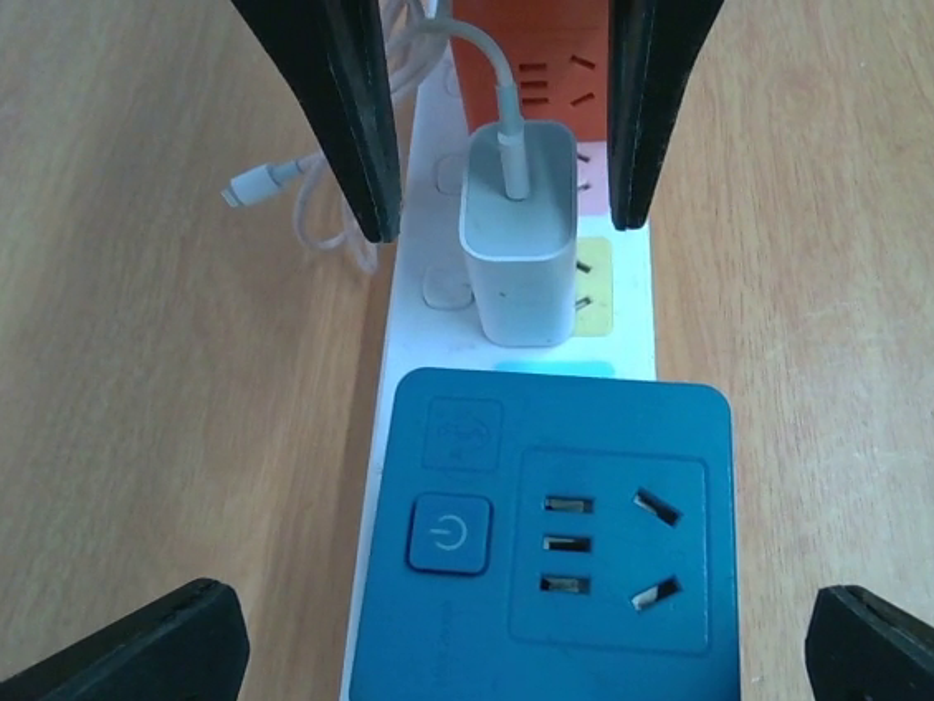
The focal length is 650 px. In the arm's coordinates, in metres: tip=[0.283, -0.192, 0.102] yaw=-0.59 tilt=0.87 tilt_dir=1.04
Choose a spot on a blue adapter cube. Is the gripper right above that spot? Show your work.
Blue adapter cube: pixel (552, 582)
Where the gripper would land: (530, 623)
Error right in the picture ≈ 0.003 m
Error up in the picture ≈ 0.006 m
Picture right, in the arm's axes = (cos(yaw), sin(yaw)) = (cos(-0.59), sin(-0.59)) = (0.831, -0.556)
Picture up, in the arm's axes = (-sin(yaw), cos(yaw)) = (0.556, 0.831)
Move = error right × picture right + error up × picture up = 0.003 × (0.831, -0.556) + 0.006 × (0.556, 0.831) = (0.006, 0.003) m
Goal = tip + move = (0.283, -0.192) + (0.006, 0.003) = (0.289, -0.189) m
Distance to move = √(0.006² + 0.003²) = 0.007 m
Lined up (within 0.02 m)? 0.007 < 0.02, so yes
